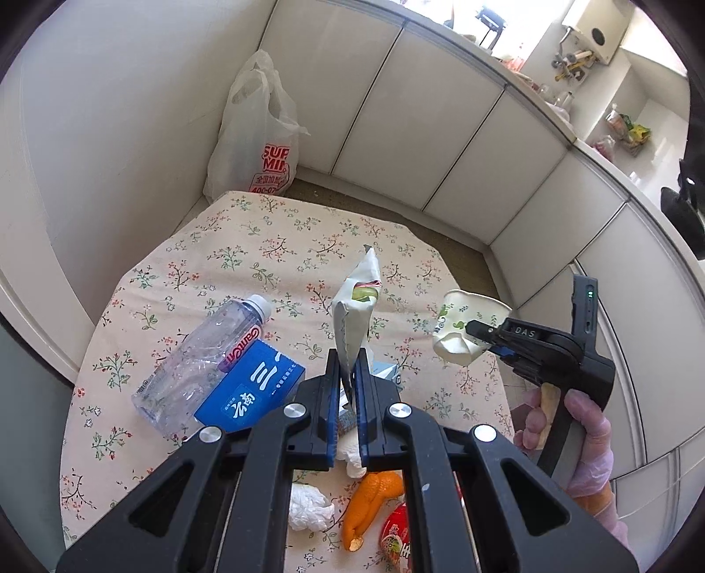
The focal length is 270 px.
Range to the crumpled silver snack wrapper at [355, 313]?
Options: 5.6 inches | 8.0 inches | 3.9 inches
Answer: 3.9 inches
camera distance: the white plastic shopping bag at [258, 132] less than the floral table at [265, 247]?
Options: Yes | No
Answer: No
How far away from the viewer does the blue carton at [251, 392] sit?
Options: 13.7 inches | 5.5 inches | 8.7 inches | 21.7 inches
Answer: 8.7 inches
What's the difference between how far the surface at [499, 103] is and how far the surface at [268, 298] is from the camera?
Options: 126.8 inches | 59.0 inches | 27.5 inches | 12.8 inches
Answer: 12.8 inches
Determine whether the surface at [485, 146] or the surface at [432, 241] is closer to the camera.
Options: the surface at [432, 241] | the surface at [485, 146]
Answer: the surface at [485, 146]
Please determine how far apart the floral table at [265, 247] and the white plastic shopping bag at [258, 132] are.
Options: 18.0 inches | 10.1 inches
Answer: 18.0 inches
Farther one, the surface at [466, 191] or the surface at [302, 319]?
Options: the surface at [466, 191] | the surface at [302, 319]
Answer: the surface at [466, 191]
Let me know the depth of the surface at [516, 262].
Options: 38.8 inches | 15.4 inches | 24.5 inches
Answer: 38.8 inches
